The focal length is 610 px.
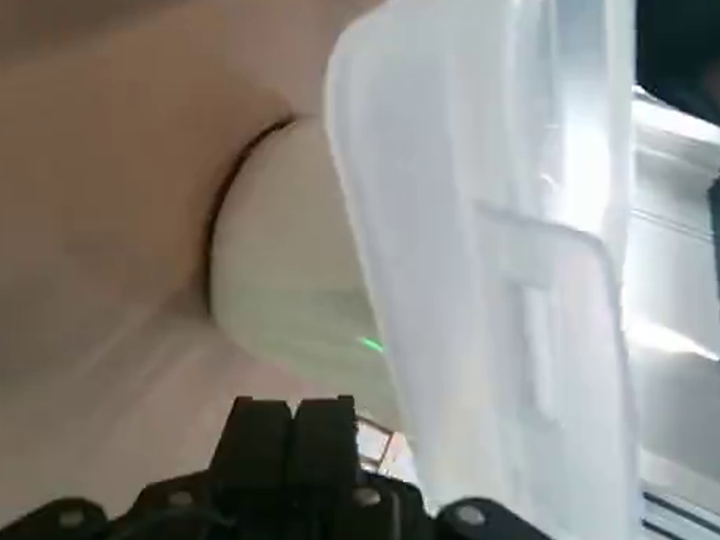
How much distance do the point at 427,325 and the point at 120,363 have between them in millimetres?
184

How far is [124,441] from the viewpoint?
28.4cm

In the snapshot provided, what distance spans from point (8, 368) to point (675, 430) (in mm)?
3835

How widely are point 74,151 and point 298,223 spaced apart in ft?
0.34

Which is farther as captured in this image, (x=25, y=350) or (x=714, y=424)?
(x=714, y=424)

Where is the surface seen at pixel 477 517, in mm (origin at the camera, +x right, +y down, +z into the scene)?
(19, 41, 103)

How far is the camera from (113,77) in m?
0.18

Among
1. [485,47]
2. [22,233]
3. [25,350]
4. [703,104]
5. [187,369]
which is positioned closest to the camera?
[485,47]

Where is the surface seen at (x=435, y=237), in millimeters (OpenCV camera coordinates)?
(13, -6, 103)

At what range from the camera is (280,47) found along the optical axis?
27.8 cm

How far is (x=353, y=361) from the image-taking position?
0.893 feet

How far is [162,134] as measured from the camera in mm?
219

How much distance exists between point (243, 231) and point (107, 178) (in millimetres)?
80

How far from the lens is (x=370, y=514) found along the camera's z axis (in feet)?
0.33

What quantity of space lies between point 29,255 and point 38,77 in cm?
5.4

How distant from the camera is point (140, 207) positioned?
0.735 feet

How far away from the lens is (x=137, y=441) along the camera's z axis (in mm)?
297

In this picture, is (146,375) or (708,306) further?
(708,306)

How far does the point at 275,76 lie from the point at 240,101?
0.03m

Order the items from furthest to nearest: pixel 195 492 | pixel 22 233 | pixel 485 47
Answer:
pixel 22 233 > pixel 195 492 > pixel 485 47

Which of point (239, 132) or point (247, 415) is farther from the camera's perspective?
point (239, 132)

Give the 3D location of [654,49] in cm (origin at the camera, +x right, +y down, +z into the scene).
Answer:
(39.3, -29.5, 80.8)

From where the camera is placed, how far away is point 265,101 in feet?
0.94
